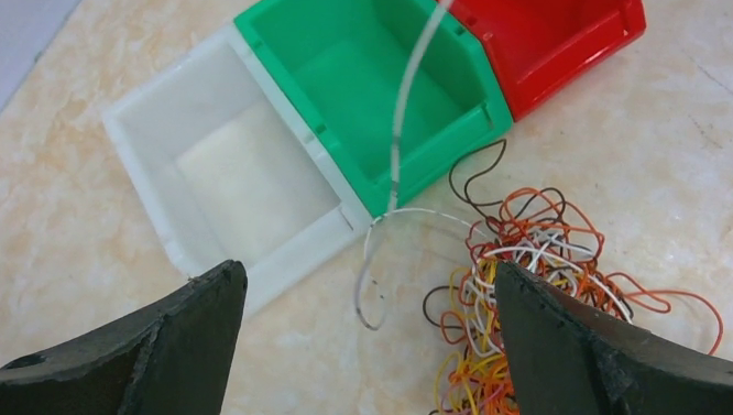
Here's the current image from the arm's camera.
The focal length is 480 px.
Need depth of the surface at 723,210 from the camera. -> About 316 mm
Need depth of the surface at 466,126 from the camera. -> About 326 mm
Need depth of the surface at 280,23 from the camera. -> About 369 mm
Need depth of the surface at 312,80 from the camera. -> About 414 mm
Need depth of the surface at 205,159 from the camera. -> About 412 mm
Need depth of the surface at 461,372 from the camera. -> About 286 mm
